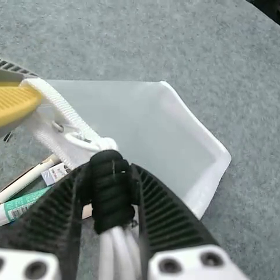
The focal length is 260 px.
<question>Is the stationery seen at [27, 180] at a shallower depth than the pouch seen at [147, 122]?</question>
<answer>yes</answer>
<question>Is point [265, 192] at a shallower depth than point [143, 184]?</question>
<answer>no</answer>
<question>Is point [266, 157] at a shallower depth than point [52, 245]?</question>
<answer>no</answer>
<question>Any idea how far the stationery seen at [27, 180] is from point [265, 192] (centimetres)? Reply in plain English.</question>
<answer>Around 27.1 cm, point to point.</answer>
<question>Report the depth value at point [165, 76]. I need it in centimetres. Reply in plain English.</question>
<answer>It's roughly 34.6 cm from the lens.</answer>
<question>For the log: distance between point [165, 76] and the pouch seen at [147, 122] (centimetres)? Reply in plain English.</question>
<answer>7.7 cm</answer>
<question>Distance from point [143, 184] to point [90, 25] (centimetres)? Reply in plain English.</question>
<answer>About 29.4 cm.</answer>
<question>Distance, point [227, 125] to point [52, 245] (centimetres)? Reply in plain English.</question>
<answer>Estimated: 29.9 cm.</answer>
